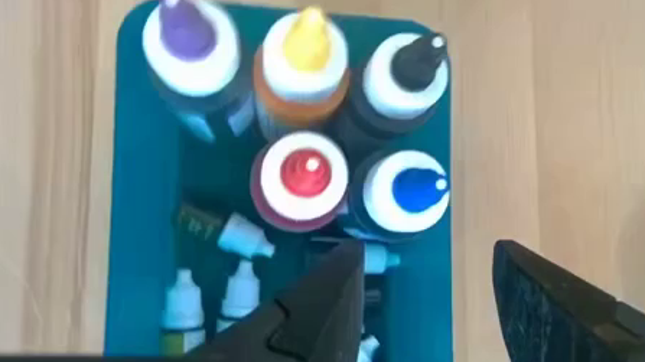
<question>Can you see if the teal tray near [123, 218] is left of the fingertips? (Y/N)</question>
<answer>Y</answer>
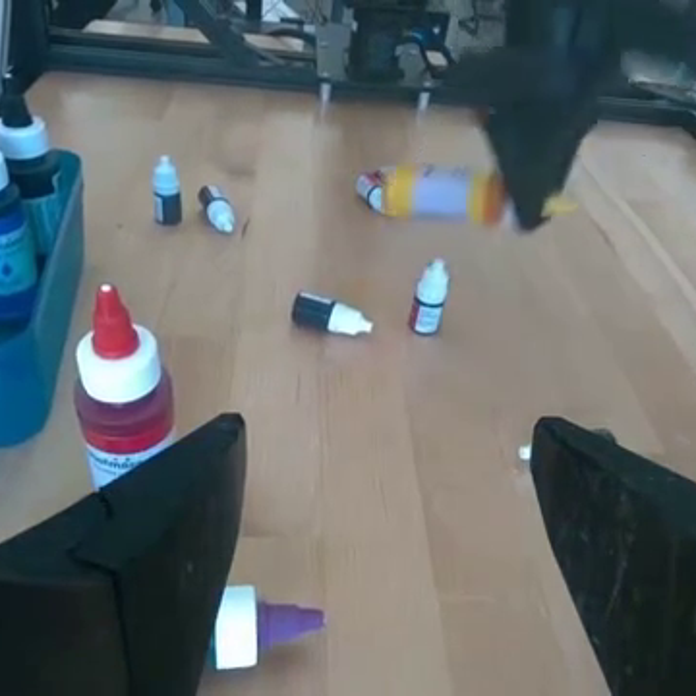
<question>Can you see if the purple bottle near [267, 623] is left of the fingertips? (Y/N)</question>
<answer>Y</answer>
